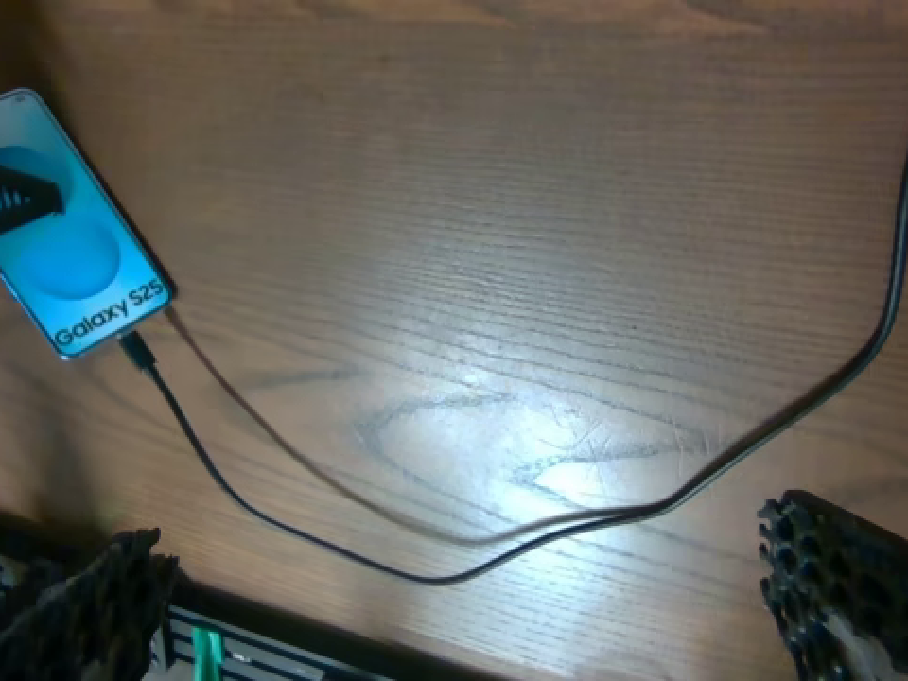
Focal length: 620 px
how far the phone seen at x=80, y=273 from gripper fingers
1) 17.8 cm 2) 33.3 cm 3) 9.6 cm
2
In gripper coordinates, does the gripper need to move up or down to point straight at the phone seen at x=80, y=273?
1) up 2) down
2
